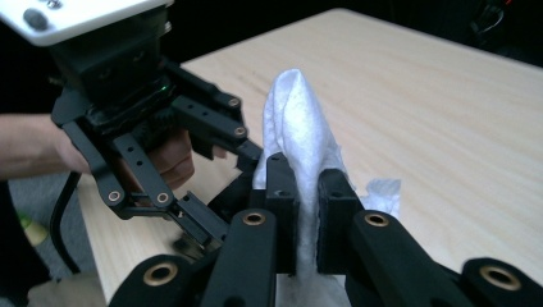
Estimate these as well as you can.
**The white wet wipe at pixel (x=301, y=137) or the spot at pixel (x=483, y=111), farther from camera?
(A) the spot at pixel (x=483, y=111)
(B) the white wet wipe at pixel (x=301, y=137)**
A

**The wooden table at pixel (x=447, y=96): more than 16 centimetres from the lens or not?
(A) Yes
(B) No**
A

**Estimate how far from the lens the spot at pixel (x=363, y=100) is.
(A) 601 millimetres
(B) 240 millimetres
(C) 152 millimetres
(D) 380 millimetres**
D

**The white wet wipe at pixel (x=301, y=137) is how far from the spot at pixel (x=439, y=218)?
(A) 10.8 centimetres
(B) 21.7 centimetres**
B

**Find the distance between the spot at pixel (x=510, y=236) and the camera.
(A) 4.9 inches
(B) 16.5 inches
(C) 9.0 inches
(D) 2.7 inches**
C

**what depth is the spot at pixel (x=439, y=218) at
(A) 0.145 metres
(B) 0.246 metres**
B

